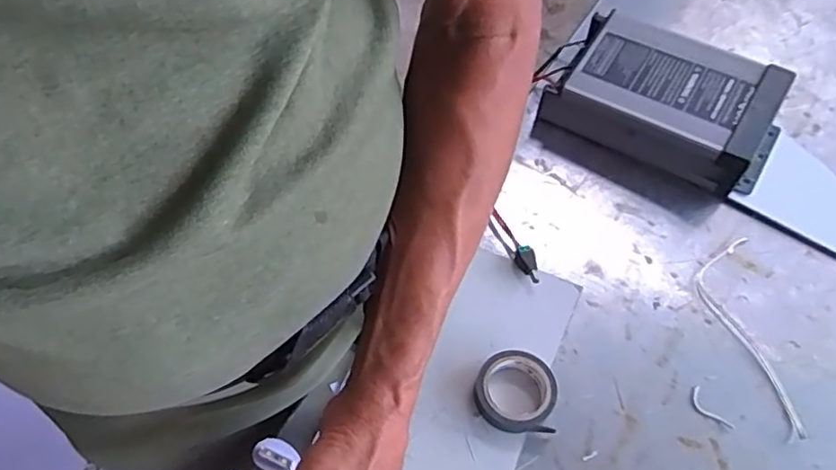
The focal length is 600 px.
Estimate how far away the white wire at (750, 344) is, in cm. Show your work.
Endpoints: (728, 243), (788, 440)
Actual size ≈ 16.1 cm
Size in the image = sqrt((788 - 728)^2 + (440 - 243)^2) = 206 px
Depth = focal length * actual size / size in the image = 600 * 16.1 / 206 = 46.9 cm
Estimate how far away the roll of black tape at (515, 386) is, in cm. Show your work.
Endpoints: (473, 392), (557, 392)
Actual size ≈ 6.2 cm
Size in the image = 557 - 473 = 84 px
Depth = focal length * actual size / size in the image = 600 * 6.2 / 84 = 44.3 cm
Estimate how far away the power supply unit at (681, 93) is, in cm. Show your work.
Endpoints: (572, 57), (765, 137)
Actual size ≈ 18.3 cm
Size in the image = sqrt((765 - 572)^2 + (137 - 57)^2) = 209 px
Depth = focal length * actual size / size in the image = 600 * 18.3 / 209 = 52.5 cm
